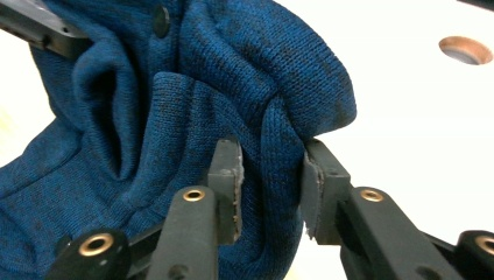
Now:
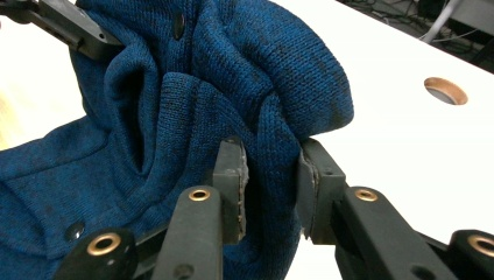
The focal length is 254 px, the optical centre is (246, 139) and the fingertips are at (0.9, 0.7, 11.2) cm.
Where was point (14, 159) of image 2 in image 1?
[2, 179]
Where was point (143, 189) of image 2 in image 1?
[129, 195]
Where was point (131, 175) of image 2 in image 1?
[110, 181]
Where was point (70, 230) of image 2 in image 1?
[58, 245]
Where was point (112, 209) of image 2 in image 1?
[96, 219]
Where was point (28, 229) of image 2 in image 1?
[20, 247]
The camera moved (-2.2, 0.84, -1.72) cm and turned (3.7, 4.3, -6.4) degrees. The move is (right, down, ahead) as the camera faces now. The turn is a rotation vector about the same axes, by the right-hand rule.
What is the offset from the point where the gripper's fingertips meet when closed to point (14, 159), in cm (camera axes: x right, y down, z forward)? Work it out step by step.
In image 1: (2, 179)
Lens distortion: small
With the camera's turn undone = (2, 179) rotated by (-3.7, -4.3, 6.4) degrees = (-44, 169)
Parallax in x = -44 − 14 = -58 px
Pixels from centre = -44 − 246 = -290 px
Depth = (focal length × move right − pixels from centre × move ahead) / parallax = (254 × (-2.2) − (-290) × (-1.72)) / (-58) = (-558.8 − 498.8) / (-58) = -1057.6 / (-58) = 18.2 cm
Right of the camera ≈ -16.8 cm
Down from the camera ≈ 1.4 cm
From the fingertips = (right, down, depth) − fingertips = (-16.8, 1.4, 18.2) − (0.9, 0.7, 11.2) = (-17.7, 0.7, 7.0) cm
Would the fingertips close on that exact spot? no
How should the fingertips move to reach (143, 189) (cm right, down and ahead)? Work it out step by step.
In image 1: (129, 195)
Lens distortion: small
With the camera's turn undone = (129, 195) rotated by (-3.7, -4.3, 6.4) degrees = (96, 200)
Parallax in x = 96 − 143 = -47 px
Pixels from centre = 96 − 246 = -150 px
Depth = (focal length × move right − pixels from centre × move ahead) / parallax = (254 × (-2.2) − (-150) × (-1.72)) / (-47) = (-558.8 − 258) / (-47) = -816.8 / (-47) = 17.4 cm
Right of the camera = (x − centre x) × depth / focal length = (143 − 246) × 17.4 / 254 = -7.1 cm
Down from the camera = (y − centre y) × depth / focal length = (189 − 139) × 17.4 / 254 = 3.4 cm
From the fingertips = (right, down, depth) − fingertips = (-7.1, 3.4, 17.4) − (0.9, 0.7, 11.2) = (-8.0, 2.7, 6.2) cm
Would the fingertips close on that exact spot? no
